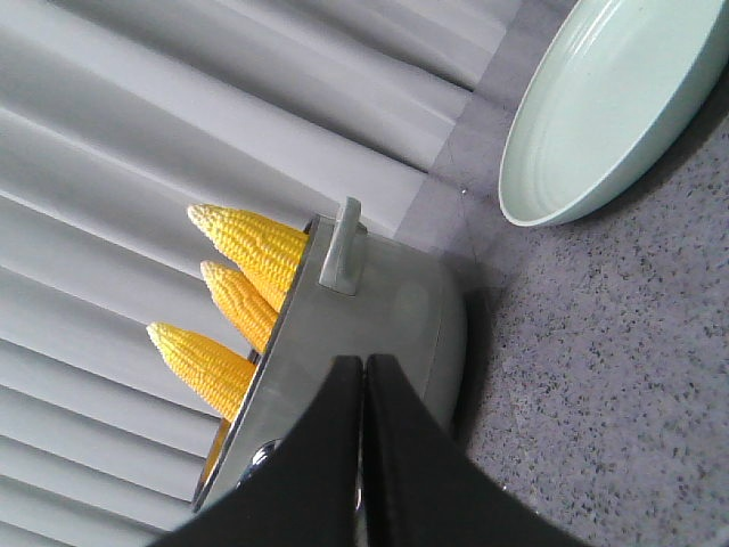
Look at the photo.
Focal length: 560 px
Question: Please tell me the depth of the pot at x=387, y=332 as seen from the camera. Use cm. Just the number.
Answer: 34.9

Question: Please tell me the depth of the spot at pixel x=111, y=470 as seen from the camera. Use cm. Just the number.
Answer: 108.6

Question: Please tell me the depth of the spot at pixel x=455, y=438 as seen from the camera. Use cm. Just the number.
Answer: 36.6

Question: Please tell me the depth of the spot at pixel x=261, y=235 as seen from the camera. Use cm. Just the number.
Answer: 42.5

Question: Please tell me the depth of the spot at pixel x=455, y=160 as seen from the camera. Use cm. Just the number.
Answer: 66.8

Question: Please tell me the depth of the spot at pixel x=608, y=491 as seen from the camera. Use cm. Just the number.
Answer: 22.1

